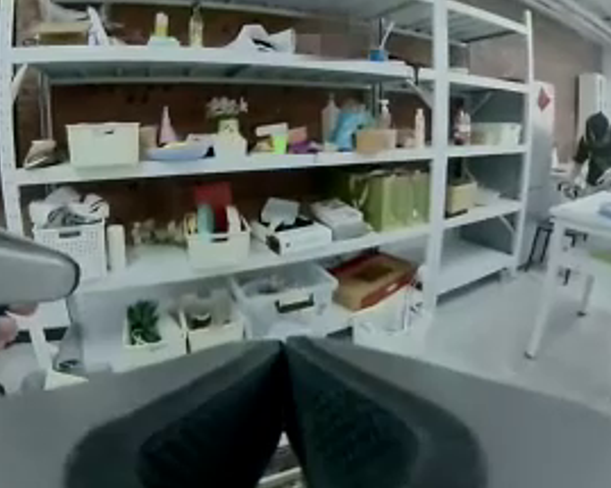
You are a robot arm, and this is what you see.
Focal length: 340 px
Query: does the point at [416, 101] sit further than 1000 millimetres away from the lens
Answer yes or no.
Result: yes
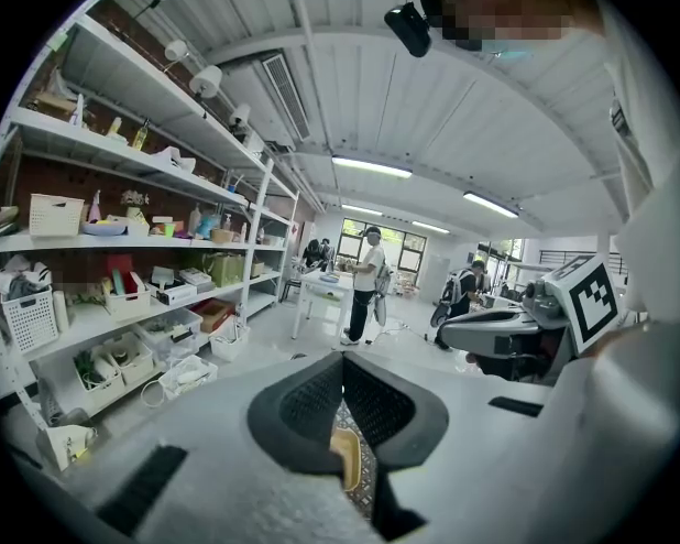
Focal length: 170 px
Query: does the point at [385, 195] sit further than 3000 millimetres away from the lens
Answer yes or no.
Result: yes
